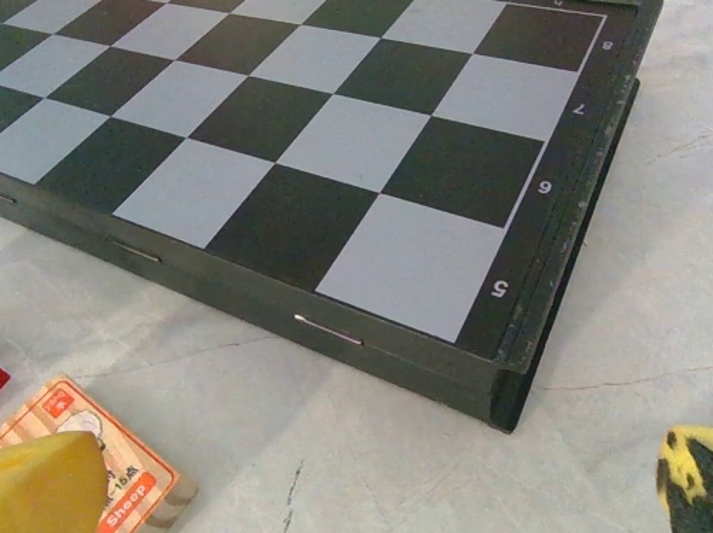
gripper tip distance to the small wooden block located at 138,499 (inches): 3.6
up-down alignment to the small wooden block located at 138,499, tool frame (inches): 2.2 down
